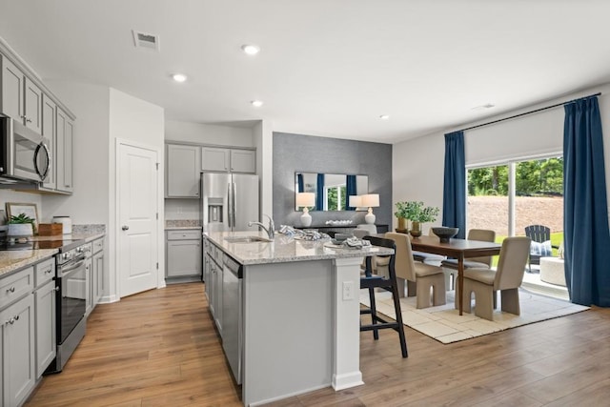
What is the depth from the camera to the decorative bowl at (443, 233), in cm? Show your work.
Opposite edges: (431, 230), (459, 230)
Physical size parallel to the image plane: about 35.6 cm
Size in pixels = 459 - 431 = 28 px
Focal length: about 330 px
Depth = focal length * physical size / size in pixels = 330 * 35.6 / 28 = 419.6 cm
